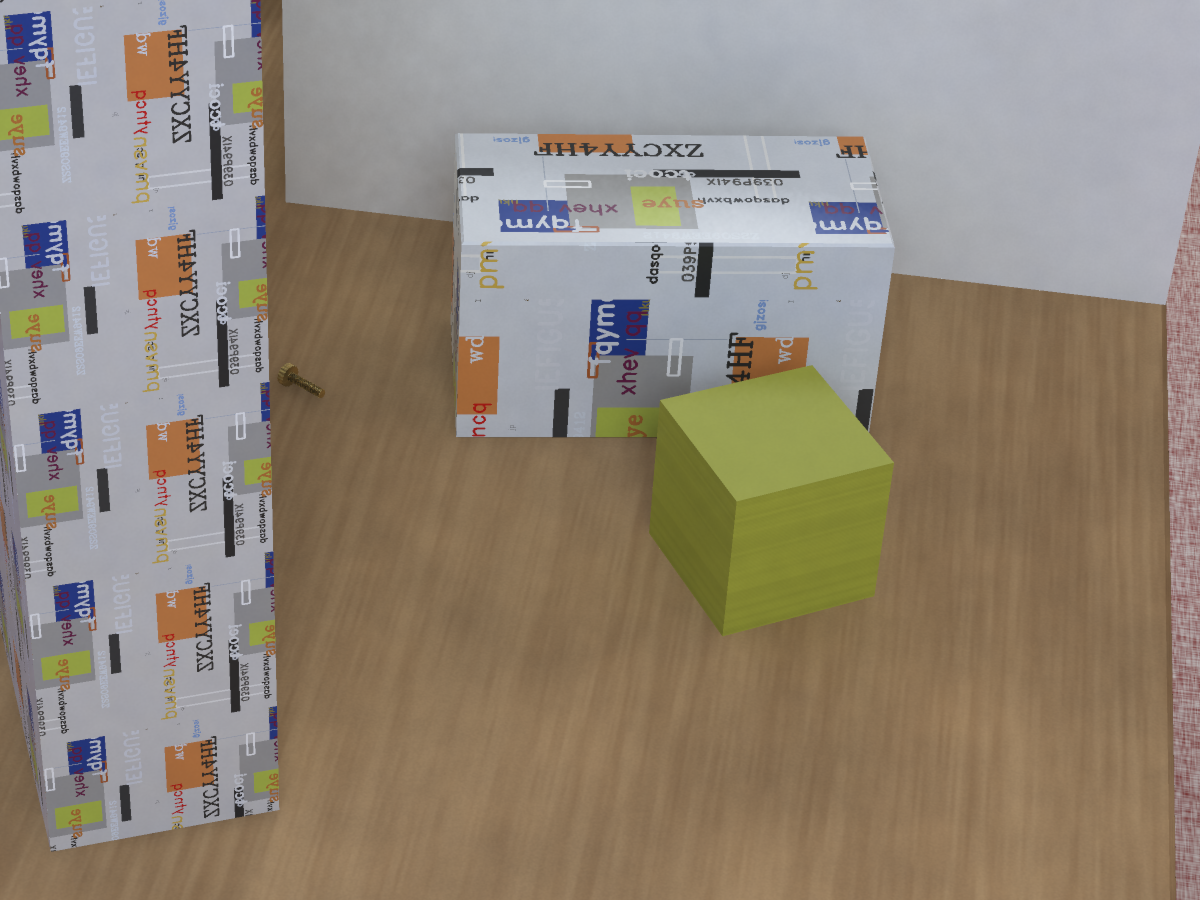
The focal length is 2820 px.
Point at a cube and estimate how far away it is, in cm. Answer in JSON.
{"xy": [769, 498], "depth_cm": 77.6}
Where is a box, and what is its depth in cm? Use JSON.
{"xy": [658, 274], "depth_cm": 83.5}
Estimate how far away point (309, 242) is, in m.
0.949
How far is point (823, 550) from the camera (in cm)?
79.8
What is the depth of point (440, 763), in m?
0.755
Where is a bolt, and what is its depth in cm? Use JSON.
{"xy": [292, 377], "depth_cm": 88.1}
